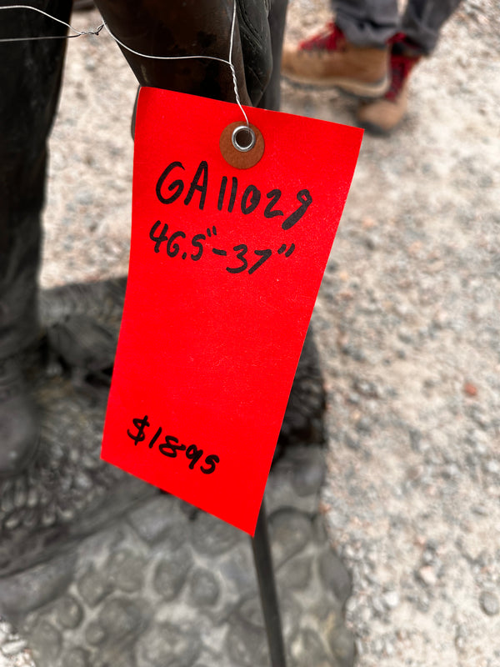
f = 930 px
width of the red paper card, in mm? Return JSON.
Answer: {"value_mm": 55}
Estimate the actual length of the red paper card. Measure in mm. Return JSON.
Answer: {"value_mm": 116}
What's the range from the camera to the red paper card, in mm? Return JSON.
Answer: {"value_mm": 275}
